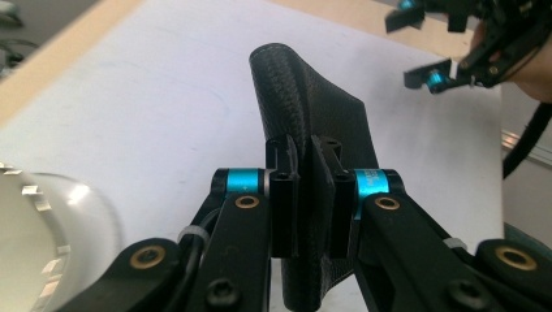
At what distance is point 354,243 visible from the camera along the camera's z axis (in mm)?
86

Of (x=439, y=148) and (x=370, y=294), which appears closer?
(x=370, y=294)

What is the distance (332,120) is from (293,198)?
5.1 centimetres

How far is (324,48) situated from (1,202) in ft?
1.18

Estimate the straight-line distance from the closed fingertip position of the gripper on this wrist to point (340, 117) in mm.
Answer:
34

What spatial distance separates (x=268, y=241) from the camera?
62 mm

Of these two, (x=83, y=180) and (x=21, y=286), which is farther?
(x=83, y=180)

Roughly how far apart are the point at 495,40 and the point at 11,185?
1.230 ft

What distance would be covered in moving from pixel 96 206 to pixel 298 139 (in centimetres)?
22.2

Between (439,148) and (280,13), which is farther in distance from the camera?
(280,13)

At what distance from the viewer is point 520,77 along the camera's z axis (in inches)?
9.91

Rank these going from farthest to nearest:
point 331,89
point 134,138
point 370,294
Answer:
point 134,138 → point 331,89 → point 370,294

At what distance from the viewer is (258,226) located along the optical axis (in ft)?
0.21

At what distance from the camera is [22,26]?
1205mm

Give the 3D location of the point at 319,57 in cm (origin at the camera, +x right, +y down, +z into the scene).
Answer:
(5.7, -12.9, 36.9)

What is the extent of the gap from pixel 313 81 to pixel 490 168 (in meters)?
0.29

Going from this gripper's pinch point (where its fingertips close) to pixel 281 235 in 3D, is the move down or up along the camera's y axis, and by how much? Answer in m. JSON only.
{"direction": "down", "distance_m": 0.017}

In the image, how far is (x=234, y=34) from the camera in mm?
380

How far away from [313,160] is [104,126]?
277mm

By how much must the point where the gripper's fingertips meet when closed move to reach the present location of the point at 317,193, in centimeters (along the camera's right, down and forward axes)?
(0.4, 0.5, -1.9)

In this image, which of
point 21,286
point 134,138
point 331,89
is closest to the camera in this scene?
point 331,89

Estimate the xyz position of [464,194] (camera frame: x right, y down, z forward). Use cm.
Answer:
(19.4, 4.0, 29.0)

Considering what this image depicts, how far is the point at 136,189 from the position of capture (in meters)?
0.27

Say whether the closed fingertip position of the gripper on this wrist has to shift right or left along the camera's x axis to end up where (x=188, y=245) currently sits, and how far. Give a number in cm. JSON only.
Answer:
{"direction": "left", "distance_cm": 3.0}

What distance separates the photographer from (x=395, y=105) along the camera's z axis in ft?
1.11

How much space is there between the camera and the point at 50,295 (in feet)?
0.53

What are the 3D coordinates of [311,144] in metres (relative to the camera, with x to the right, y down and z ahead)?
(0.013, -0.004, 0.105)
